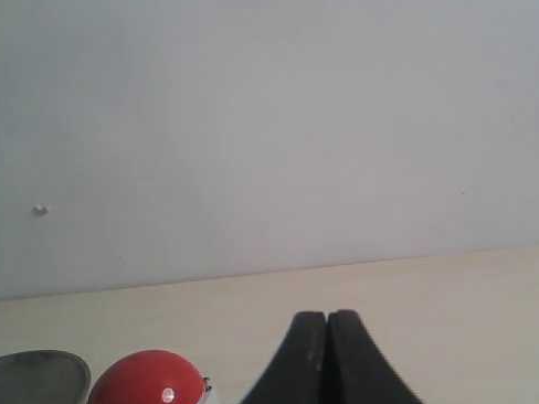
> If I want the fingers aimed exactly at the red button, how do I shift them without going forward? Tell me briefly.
0.129 metres left and 0.206 metres down in the tool frame.
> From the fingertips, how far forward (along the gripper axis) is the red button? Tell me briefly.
That'd be 0.235 metres.
